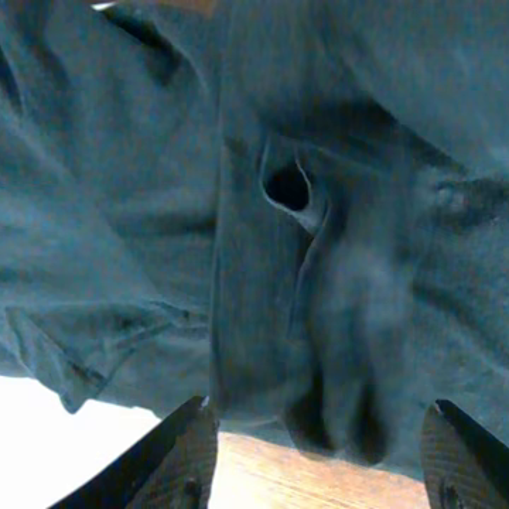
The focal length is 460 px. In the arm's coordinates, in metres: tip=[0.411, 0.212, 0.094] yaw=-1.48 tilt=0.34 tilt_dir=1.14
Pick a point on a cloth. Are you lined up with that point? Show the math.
Cloth: at (91, 232)
Where the gripper would land: (388, 283)
Gap right in the image ≈ -0.128 m
Gap up in the image ≈ 0.015 m
Image right, in the arm's axes = (cos(yaw), sin(yaw)) = (cos(-1.48), sin(-1.48)) = (0.091, -0.996)
Image up, in the arm's axes = (-sin(yaw), cos(yaw)) = (0.996, 0.091)
Move = gap right · image right + gap up · image up = -0.128 · (0.091, -0.996) + 0.015 · (0.996, 0.091) = (0.003, 0.129) m
Goal = tip + move = (0.411, 0.212) + (0.003, 0.129) = (0.414, 0.341) m
Distance to move = √(0.003² + 0.129²) = 0.129 m
Lined up (within 0.02 m)? 0.129 ≥ 0.02, so no
